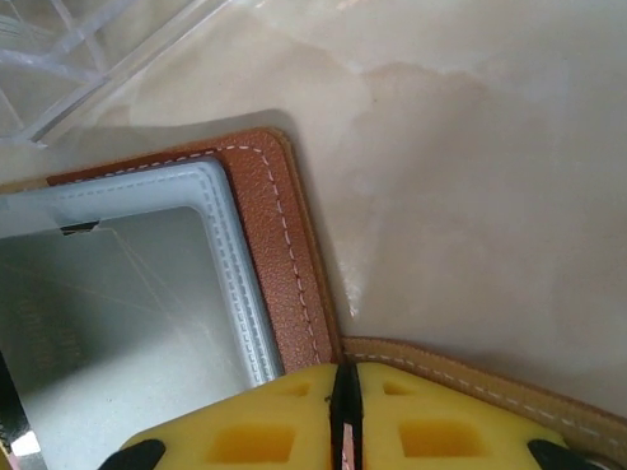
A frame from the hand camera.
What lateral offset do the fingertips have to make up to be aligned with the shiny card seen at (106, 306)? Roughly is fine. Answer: 51mm left.
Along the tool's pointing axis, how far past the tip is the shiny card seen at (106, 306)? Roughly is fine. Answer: 16mm.
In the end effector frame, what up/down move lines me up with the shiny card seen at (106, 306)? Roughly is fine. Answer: 6mm up.
